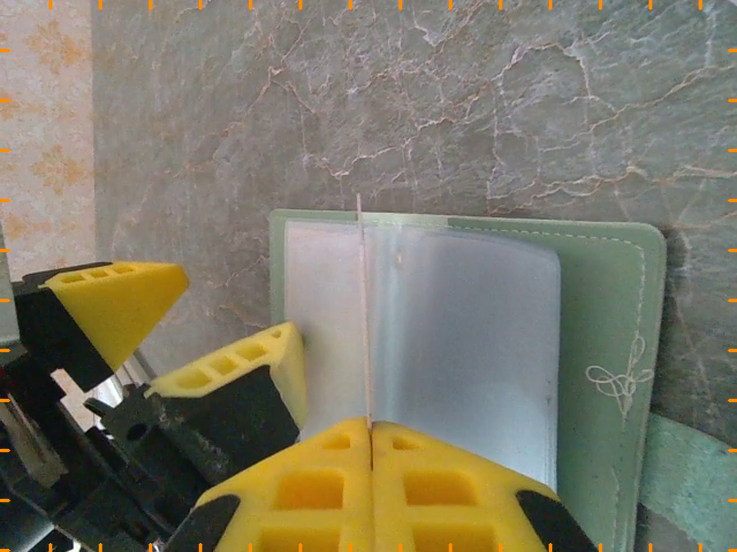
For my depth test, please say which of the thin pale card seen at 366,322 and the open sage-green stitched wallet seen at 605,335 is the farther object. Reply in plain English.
Comparing how far the thin pale card seen at 366,322 and the open sage-green stitched wallet seen at 605,335 are from the camera, the farther is the thin pale card.

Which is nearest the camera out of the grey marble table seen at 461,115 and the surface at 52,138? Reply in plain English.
Of the grey marble table seen at 461,115 and the surface at 52,138, the one in front from the camera's view is the grey marble table seen at 461,115.

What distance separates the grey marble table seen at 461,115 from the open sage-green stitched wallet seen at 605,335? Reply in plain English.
The vector from the grey marble table seen at 461,115 to the open sage-green stitched wallet seen at 605,335 has a length of 7.3cm.

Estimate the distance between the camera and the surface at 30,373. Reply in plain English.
The surface at 30,373 lies at roughly 16.1cm from the camera.

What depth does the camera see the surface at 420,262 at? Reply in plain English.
The distance between the lens and the surface at 420,262 is 13.1cm.

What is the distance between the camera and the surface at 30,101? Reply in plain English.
The surface at 30,101 has a depth from the camera of 51.8cm.

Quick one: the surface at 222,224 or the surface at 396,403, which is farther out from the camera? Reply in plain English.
Of the surface at 396,403 and the surface at 222,224, the one with the larger depth is the surface at 222,224.

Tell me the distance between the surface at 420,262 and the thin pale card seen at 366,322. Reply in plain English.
Taking depth into account, the surface at 420,262 and the thin pale card seen at 366,322 are 2.9cm apart.

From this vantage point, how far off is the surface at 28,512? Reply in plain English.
The distance from the camera to the surface at 28,512 is 14.4cm.

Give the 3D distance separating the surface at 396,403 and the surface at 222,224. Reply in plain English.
distance from the surface at 396,403 to the surface at 222,224 is roughly 17.5cm

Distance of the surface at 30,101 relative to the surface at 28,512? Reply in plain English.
The straight-line distance between the surface at 28,512 and the surface at 30,101 is 54.6cm.

